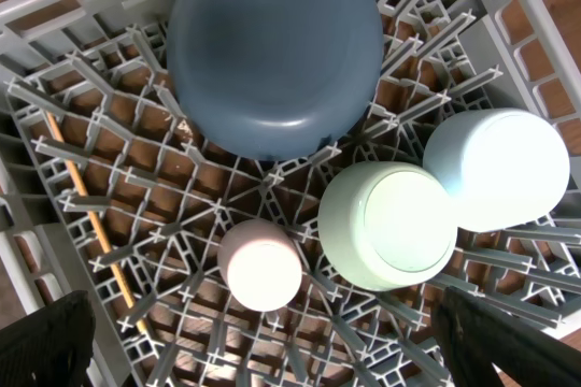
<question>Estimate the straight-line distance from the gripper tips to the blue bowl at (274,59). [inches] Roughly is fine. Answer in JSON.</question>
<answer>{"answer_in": 9}</answer>
